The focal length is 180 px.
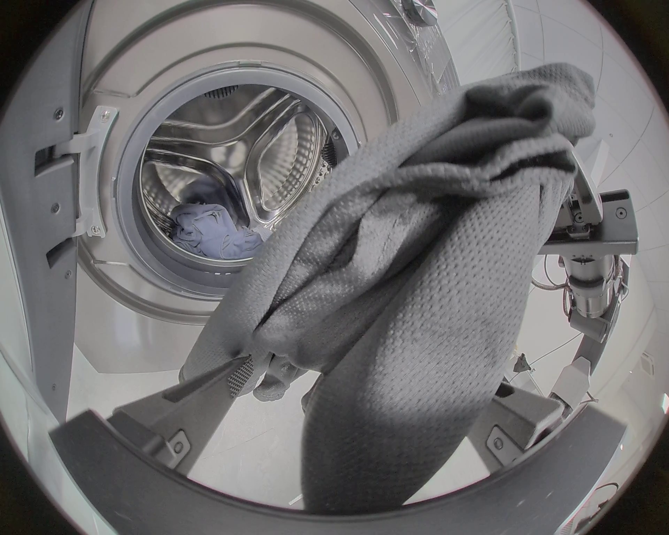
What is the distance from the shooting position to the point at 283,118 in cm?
36.3

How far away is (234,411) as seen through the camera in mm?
349

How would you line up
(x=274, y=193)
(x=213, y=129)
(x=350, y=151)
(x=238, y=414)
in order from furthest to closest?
(x=274, y=193)
(x=238, y=414)
(x=213, y=129)
(x=350, y=151)

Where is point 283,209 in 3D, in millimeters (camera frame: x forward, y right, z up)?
(564, -168, 184)

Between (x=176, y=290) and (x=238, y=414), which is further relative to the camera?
(x=238, y=414)

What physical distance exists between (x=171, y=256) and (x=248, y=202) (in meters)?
0.301

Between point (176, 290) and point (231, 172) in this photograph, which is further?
point (231, 172)

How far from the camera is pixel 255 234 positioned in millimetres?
404

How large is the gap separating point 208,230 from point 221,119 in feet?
0.815

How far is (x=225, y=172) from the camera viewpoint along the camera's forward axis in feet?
1.246

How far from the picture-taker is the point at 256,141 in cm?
36.0

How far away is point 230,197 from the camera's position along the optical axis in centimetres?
43.3

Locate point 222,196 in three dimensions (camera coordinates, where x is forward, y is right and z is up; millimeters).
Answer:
(424, -303, 188)

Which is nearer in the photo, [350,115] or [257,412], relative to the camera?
[350,115]

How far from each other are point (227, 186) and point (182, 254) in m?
0.258

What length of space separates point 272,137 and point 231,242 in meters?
0.279

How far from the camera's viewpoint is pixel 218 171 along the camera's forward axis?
371 millimetres

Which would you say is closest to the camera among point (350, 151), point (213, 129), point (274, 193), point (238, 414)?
point (350, 151)

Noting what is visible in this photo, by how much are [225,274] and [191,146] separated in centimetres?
30.7

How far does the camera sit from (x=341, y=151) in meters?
0.224

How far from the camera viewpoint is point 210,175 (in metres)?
0.370

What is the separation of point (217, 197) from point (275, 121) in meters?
0.248

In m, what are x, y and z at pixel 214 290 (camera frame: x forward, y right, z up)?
(0.253, -0.190, -0.039)
